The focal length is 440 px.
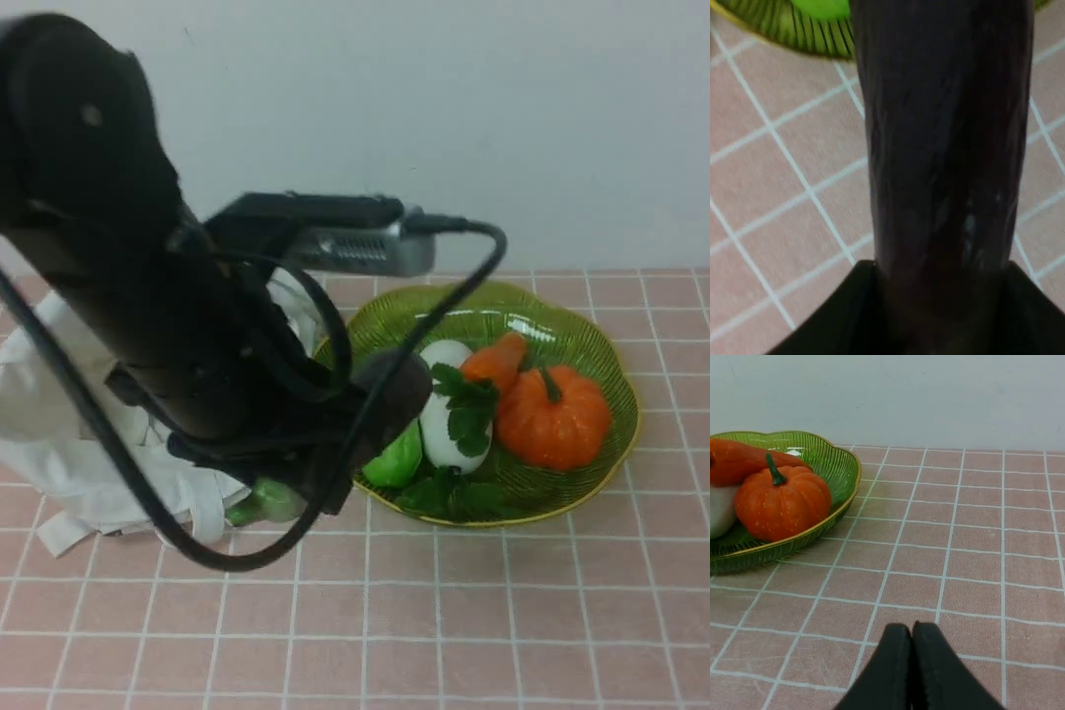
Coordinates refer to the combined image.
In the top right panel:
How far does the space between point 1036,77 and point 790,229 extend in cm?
17.2

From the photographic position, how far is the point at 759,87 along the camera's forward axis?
243 millimetres

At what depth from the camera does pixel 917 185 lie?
3.11 inches

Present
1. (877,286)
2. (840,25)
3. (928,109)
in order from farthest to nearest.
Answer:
1. (840,25)
2. (877,286)
3. (928,109)

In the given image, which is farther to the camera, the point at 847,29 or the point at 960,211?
the point at 847,29

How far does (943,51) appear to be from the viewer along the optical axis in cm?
7.1

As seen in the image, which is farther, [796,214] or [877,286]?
[796,214]

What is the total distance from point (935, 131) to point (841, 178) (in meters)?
0.18

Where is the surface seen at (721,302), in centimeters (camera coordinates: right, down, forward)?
(-9.1, 6.9, 25.4)

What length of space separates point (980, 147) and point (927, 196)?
0.01 metres

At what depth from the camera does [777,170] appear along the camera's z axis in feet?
0.82

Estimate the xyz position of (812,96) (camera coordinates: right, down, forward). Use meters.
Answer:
(-0.041, -0.044, 0.247)

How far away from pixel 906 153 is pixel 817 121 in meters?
0.18

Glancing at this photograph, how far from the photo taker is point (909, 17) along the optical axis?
71 millimetres

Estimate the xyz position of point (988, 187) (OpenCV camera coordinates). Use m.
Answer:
(0.018, 0.002, 0.080)

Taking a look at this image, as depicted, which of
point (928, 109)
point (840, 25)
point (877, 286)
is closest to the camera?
point (928, 109)

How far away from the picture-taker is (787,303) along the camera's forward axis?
0.851 ft

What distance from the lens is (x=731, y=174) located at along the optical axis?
24.6cm

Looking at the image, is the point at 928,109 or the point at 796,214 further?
the point at 796,214

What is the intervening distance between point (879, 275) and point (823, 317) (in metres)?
0.01

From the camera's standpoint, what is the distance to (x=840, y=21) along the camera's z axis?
0.722ft

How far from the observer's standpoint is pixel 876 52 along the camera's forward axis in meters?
0.08

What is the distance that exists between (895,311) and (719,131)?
7.15 inches
